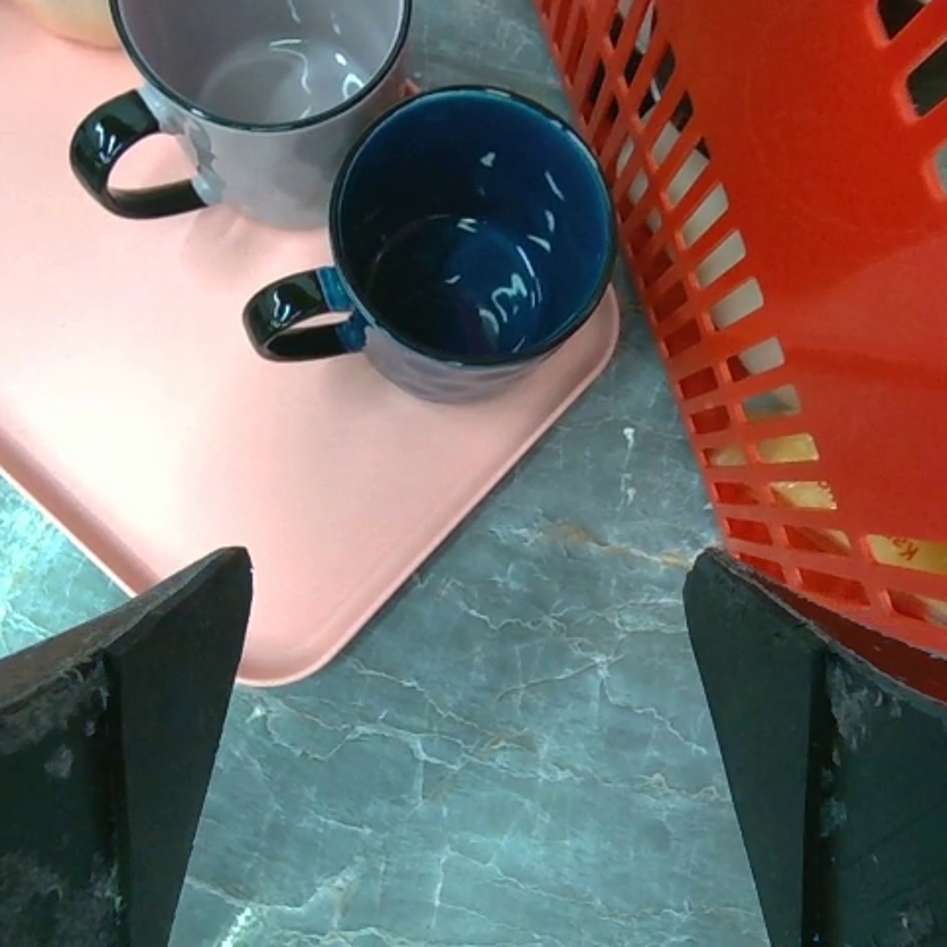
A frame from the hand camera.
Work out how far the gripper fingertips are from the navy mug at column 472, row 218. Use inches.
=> Around 7.7 in, I'd say.
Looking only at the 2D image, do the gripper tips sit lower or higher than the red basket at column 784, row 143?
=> The gripper tips are lower in the 2D image.
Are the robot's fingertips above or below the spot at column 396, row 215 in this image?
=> The robot's fingertips appear below the spot at column 396, row 215 in the image.
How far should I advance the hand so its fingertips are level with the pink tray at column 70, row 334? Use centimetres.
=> Estimated 15.2 cm.
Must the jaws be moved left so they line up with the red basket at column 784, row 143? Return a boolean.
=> False
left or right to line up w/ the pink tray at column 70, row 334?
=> The answer is left.
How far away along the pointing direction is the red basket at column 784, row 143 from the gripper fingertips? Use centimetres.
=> Around 9.7 cm forward.
